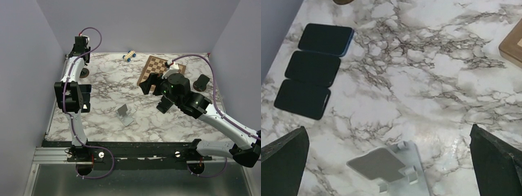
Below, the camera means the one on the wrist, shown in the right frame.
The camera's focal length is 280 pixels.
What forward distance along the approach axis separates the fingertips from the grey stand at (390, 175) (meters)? 0.099
